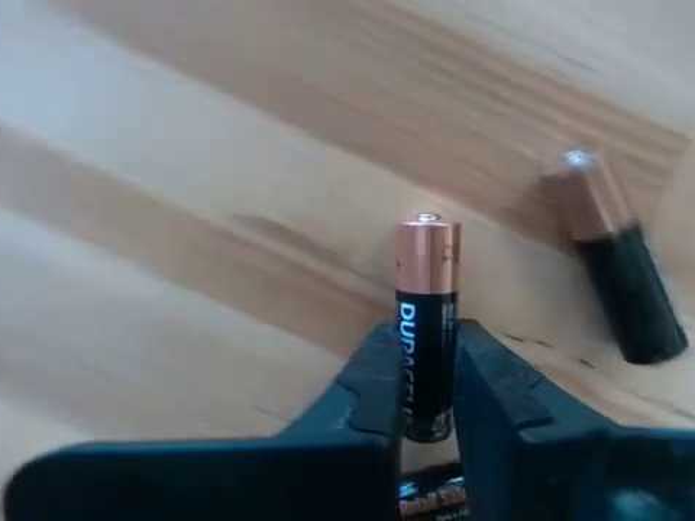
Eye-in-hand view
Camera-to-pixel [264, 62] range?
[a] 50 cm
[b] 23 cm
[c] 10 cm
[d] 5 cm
[c] 10 cm

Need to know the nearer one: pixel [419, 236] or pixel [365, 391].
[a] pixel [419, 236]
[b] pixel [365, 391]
[b] pixel [365, 391]

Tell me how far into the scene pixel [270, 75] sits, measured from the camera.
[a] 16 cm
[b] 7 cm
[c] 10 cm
[c] 10 cm

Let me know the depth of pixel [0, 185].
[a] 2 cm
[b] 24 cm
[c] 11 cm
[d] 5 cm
[c] 11 cm

